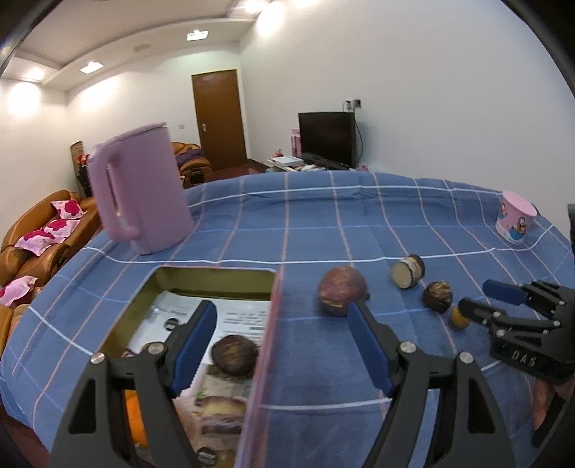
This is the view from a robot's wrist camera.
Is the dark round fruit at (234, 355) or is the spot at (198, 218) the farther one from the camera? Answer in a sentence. Comparing the dark round fruit at (234, 355) with the spot at (198, 218), the object at greater depth is the spot at (198, 218).
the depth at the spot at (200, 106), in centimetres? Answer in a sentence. The spot at (200, 106) has a depth from the camera of 329.7 centimetres.
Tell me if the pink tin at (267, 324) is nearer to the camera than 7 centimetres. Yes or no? no
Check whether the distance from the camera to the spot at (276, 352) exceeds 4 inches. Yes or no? yes
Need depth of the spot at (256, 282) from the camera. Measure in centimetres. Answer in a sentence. Looking through the camera, the spot at (256, 282) is about 22.3 centimetres away.
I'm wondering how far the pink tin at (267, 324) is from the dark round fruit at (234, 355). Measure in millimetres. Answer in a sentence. Measured point to point, the dark round fruit at (234, 355) and the pink tin at (267, 324) are 38 millimetres apart.
